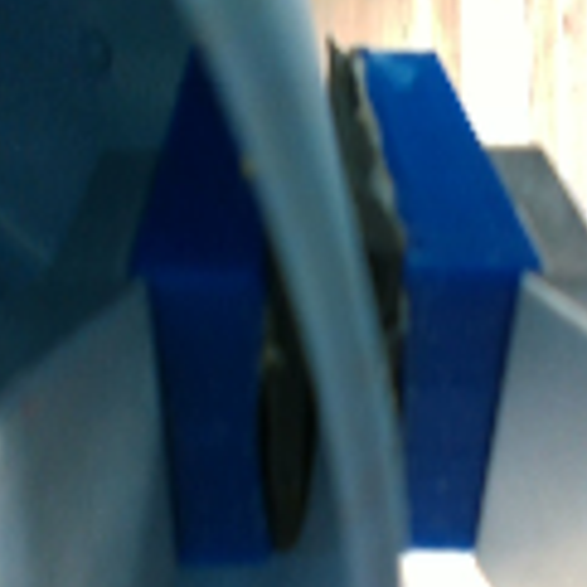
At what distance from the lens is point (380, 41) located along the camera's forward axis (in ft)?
2.049

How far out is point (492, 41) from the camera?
624 millimetres

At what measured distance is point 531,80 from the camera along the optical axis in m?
0.627

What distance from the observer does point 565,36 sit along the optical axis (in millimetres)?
624

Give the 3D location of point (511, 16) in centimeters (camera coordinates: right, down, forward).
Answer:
(22.4, -21.2, 62.2)

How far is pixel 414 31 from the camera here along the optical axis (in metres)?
0.624

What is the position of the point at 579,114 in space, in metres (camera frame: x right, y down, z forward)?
(0.297, -0.140, 0.631)

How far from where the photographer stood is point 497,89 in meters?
0.628

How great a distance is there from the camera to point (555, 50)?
62.5 cm

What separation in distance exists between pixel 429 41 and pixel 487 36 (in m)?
0.059

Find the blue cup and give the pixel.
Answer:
(293,211)

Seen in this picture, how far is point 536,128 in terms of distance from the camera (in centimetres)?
63.2
